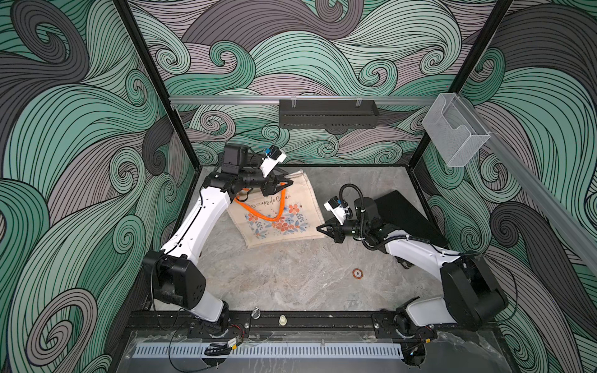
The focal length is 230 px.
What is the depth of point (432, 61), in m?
0.864
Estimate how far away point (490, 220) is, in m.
0.795
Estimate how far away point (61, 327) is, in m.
0.549
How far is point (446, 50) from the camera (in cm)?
83.6
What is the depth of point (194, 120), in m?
1.069
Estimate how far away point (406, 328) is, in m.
0.654
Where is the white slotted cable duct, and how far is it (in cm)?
(231, 350), 70.8 cm
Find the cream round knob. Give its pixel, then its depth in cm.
(283, 321), 72.6 cm
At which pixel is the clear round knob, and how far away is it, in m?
(256, 314), 0.751 m
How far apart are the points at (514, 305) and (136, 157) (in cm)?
133.8
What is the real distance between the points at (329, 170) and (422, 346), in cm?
79.8
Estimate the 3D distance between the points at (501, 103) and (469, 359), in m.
0.817
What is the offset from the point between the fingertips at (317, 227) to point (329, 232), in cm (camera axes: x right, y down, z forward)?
4.2, 1.2, -2.5
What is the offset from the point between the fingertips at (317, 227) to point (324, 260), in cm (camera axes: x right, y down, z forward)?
3.8, 14.6, 7.1
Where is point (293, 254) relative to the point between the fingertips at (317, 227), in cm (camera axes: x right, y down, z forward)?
-8.4, 12.7, 9.2
